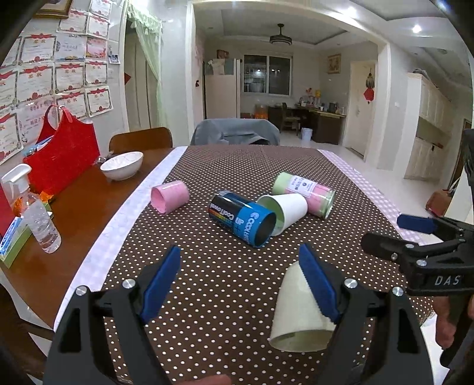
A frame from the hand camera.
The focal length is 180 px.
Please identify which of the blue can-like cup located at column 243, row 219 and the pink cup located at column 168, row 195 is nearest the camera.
blue can-like cup
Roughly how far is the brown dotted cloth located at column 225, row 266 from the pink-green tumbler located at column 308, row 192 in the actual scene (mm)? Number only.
218
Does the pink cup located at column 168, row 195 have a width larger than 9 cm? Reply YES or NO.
NO
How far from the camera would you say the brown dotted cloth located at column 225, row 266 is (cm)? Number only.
26.8
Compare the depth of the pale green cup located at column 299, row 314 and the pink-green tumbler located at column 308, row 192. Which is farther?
pink-green tumbler
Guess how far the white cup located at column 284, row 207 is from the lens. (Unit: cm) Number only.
29.5
